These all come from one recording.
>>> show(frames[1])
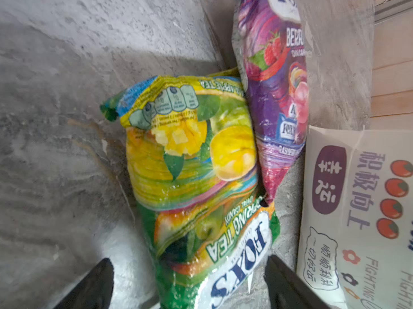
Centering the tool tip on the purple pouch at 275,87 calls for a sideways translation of 5.4 cm to the right.
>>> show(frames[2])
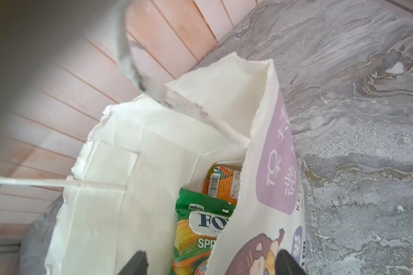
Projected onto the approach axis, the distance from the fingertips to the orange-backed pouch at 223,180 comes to 19.2 cm.
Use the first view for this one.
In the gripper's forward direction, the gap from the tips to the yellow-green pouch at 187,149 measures 2.2 cm.
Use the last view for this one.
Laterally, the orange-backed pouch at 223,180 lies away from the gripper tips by 1.4 cm to the right.
